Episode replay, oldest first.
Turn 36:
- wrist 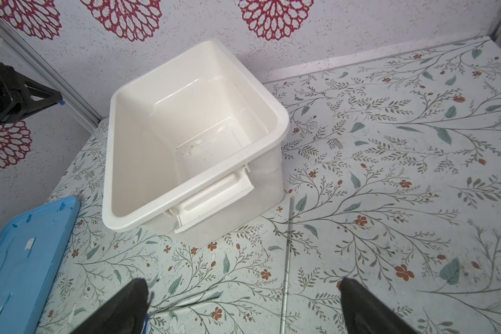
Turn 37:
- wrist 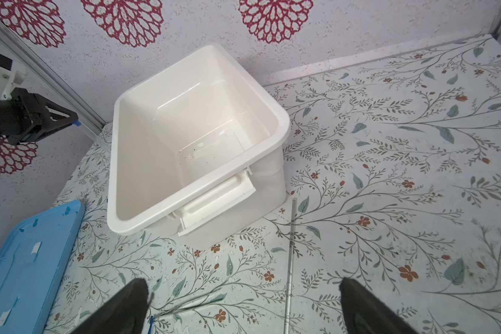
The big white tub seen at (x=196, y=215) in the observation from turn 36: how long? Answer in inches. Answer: The estimate for the length of the big white tub seen at (x=196, y=215) in the observation from turn 36 is 15 inches.
